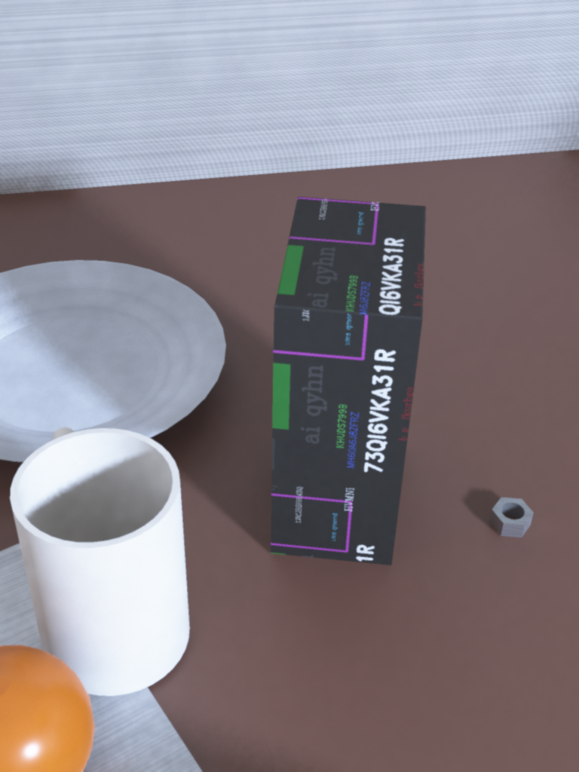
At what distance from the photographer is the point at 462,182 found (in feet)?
2.838

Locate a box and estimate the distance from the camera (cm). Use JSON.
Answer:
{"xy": [344, 376], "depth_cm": 47.5}

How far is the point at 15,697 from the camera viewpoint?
0.413 metres

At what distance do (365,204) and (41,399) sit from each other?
244 millimetres

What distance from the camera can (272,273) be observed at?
759mm

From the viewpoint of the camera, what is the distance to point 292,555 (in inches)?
21.90

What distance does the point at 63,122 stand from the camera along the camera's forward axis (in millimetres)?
808

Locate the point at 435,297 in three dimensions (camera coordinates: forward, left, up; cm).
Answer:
(74.0, -10.2, 6.2)

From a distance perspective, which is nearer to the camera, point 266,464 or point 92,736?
point 92,736

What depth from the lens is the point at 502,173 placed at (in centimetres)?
87.9

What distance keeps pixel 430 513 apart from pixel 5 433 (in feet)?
0.810

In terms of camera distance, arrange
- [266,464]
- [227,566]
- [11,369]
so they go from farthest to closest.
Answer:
[11,369]
[266,464]
[227,566]

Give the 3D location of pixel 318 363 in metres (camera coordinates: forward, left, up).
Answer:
(0.472, -0.013, 0.010)

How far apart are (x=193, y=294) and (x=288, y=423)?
0.747 feet

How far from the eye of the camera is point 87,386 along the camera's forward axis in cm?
65.3

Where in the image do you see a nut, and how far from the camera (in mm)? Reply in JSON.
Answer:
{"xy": [513, 510], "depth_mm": 579}

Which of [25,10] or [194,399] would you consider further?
[25,10]

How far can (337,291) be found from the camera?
463 millimetres

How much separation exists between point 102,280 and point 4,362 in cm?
9.3
